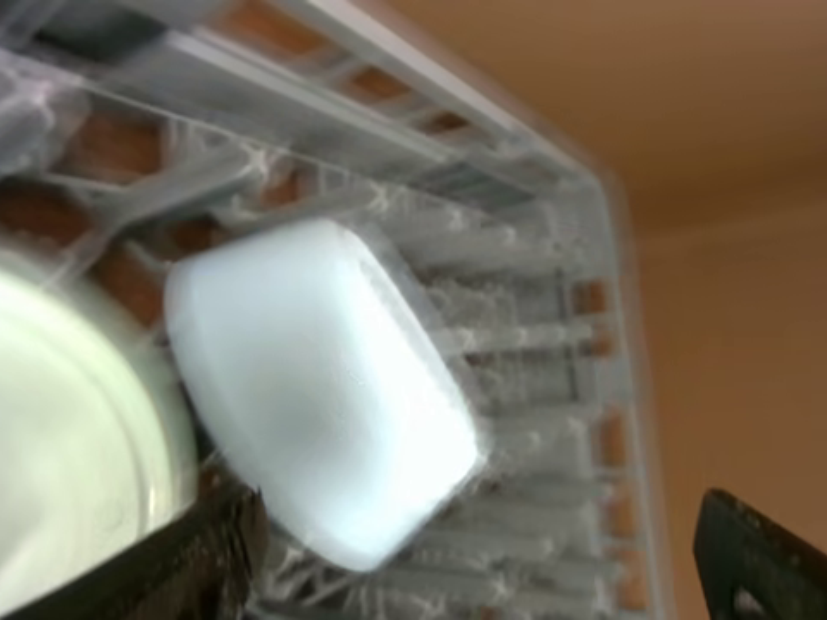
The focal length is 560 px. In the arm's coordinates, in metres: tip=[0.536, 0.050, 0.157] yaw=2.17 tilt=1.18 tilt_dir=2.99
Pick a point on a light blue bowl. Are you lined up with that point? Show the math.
Light blue bowl: at (328, 414)
Where the gripper would land if it went straight down: (234, 504)
Error right in the image ≈ 0.017 m
Error up in the image ≈ 0.023 m
Image right, in the arm's axes = (cos(yaw), sin(yaw)) = (cos(2.17), sin(2.17)) = (-0.564, 0.826)
Image up, in the arm's axes = (-sin(yaw), cos(yaw)) = (-0.826, -0.564)
Move = error right × image right + error up × image up = 0.017 × (-0.564, 0.826) + 0.023 × (-0.826, -0.564) = (-0.029, 0.001) m
New position = tip + move = (0.536, 0.050) + (-0.029, 0.001) = (0.507, 0.051) m
Length of the move = √((-0.029)² + 0.001²) = 0.029 m
Lined up (within 0.02 m)? 0.029 ≥ 0.02, so no
